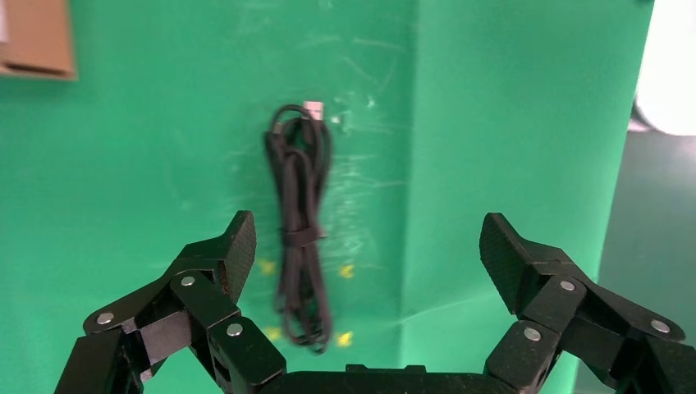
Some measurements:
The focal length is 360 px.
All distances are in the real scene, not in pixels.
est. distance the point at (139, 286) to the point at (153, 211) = 7.0 centimeters
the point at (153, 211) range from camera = 29.2 centimeters
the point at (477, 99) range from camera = 25.9 centimeters
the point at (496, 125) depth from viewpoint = 26.2 centimeters
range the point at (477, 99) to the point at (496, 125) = 2.4 centimeters
